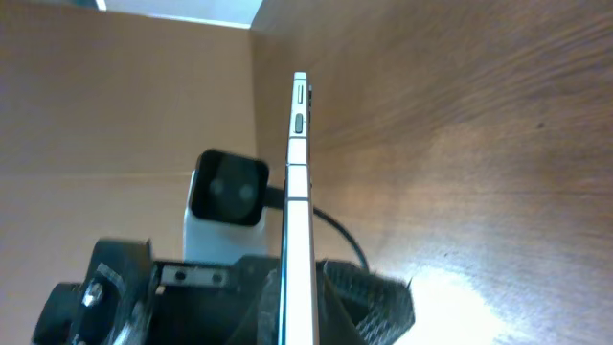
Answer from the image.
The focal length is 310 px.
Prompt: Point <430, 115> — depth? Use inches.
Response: 11.9 in.

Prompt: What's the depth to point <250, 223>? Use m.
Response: 0.197 m.

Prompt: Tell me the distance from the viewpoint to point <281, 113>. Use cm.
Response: 69.7 cm.

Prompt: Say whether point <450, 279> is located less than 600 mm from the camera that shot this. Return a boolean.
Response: True

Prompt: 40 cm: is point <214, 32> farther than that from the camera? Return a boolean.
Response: True

